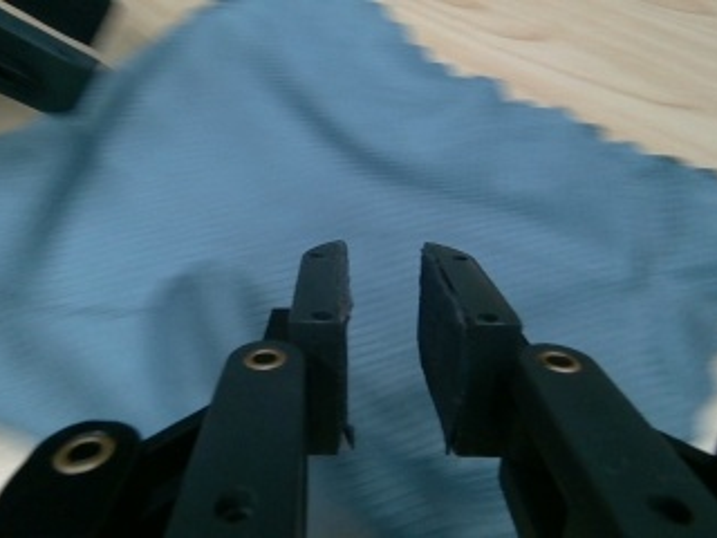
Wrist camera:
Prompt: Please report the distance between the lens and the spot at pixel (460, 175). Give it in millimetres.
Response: Approximately 174 mm

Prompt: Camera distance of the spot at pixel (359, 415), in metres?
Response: Approximately 0.133 m

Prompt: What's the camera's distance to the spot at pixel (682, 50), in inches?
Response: Approximately 8.2 in

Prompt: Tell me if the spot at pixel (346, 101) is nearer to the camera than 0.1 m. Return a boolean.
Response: False

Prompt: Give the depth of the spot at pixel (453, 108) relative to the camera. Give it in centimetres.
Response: Approximately 19.1 cm

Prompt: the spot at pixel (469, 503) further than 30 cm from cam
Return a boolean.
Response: False

